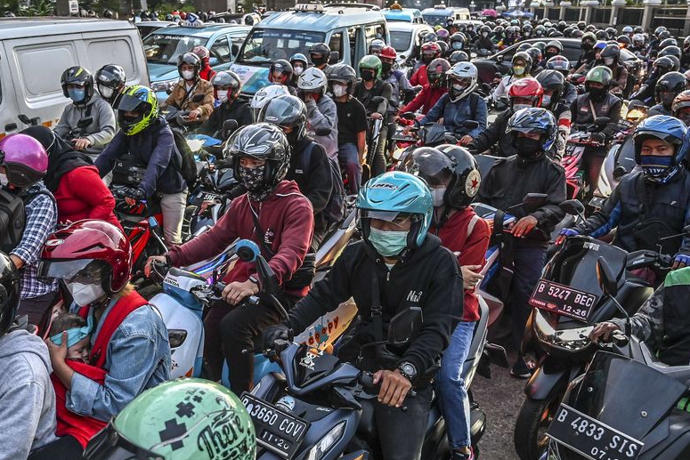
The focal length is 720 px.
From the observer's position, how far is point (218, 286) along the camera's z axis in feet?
13.5

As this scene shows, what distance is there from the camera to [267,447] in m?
2.92

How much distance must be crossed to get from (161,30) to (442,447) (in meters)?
13.0

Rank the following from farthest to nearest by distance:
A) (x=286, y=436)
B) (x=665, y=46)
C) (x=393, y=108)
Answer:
(x=665, y=46) → (x=393, y=108) → (x=286, y=436)

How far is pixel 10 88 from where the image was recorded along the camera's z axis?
7.77 meters

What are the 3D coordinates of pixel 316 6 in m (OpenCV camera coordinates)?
(-0.70, -5.32, 17.36)

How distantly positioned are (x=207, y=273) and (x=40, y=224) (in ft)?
4.01

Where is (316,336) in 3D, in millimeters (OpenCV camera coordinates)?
(-192, 714, 4747)

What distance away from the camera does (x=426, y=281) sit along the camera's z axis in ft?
11.7

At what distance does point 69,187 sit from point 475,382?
3.53 m

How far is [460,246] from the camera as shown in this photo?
15.8 ft

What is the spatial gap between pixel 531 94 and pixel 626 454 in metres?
5.51

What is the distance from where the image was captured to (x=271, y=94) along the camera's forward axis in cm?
639

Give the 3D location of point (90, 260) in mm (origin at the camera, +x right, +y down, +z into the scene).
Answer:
(-1052, 124, 2883)

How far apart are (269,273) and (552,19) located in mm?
63518

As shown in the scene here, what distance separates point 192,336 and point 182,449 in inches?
99.9

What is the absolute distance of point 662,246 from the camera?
207 inches

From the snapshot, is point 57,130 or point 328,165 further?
point 57,130

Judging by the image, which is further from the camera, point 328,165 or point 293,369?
point 328,165

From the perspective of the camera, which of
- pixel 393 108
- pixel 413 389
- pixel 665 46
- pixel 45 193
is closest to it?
pixel 413 389

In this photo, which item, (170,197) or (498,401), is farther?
(170,197)

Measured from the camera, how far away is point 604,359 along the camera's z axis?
323 cm

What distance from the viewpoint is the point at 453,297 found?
3.51 metres
